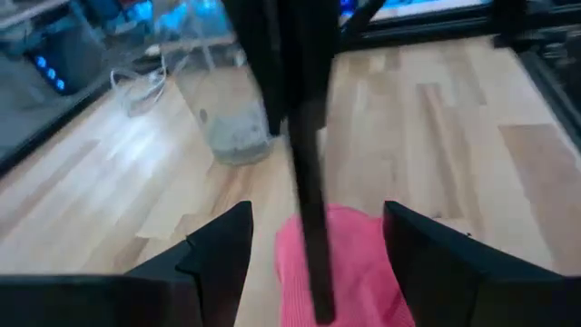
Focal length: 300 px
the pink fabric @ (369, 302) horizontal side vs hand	right
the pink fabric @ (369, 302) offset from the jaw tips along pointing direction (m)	0.03
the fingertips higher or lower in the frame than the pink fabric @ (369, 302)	higher
